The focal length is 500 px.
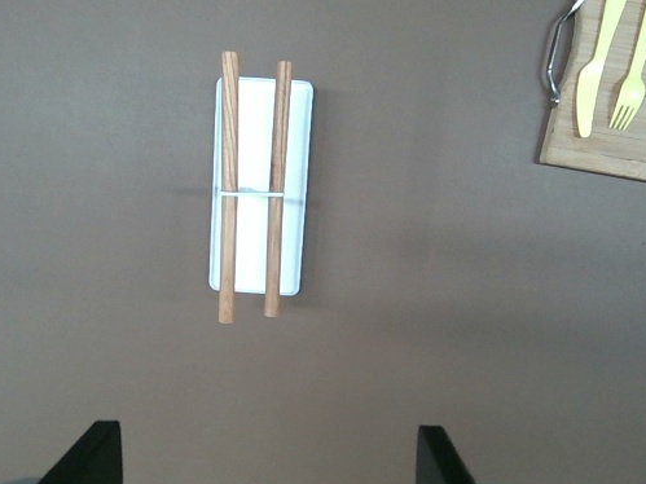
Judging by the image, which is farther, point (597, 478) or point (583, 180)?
point (597, 478)

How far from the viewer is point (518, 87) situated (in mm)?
570

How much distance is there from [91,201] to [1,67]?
0.174 metres

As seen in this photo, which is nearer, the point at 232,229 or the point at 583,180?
the point at 232,229

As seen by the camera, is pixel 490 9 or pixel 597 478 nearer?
pixel 490 9

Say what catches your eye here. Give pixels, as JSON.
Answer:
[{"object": "white tray", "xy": [258, 189]}]

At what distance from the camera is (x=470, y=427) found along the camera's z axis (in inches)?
24.48

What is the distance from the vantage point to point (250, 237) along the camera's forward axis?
1.801 feet

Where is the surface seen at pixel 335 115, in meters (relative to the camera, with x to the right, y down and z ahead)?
(0.014, -0.141, 0.569)

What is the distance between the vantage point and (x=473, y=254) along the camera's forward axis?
1.946ft

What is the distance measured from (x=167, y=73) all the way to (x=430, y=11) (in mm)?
295

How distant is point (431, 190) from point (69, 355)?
0.478m

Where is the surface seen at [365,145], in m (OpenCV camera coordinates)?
(0.048, -0.108, 0.574)

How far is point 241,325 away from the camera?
597 millimetres

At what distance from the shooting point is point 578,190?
586 mm

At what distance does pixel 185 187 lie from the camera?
0.573 metres

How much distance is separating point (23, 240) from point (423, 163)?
1.558ft

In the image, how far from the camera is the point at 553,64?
22.20 inches
